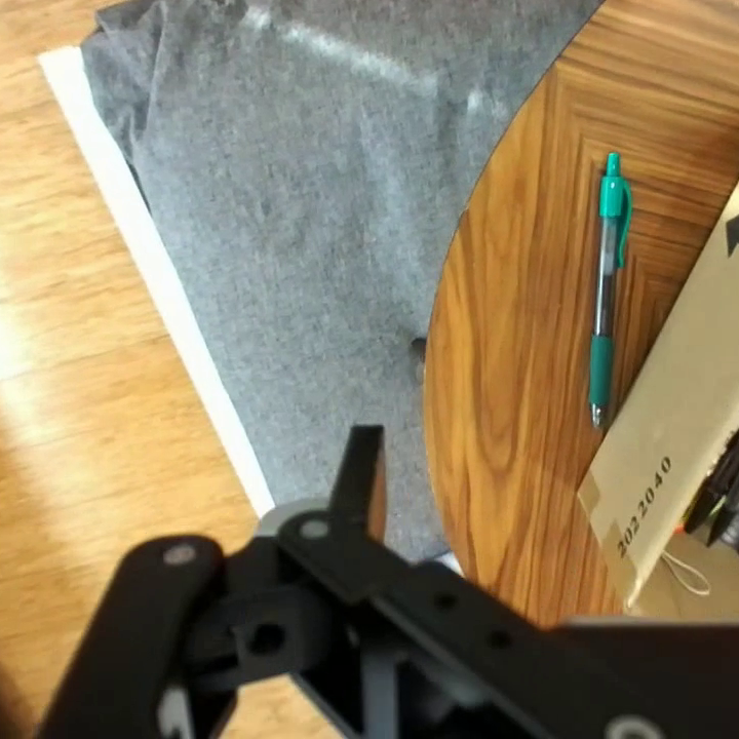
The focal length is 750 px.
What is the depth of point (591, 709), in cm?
7.2
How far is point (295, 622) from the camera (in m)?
0.114
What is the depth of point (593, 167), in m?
0.361
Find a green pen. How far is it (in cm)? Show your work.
Pixel: (613, 196)
Endpoints: (602, 427), (618, 154)
Size in pixels = √((618 - 602)² + (427 - 154)²) = 273 px
Real size ≈ 14.3 cm
Depth = focal length · real size / size in pixels = 750 · 14.3 / 273 = 39.3 cm
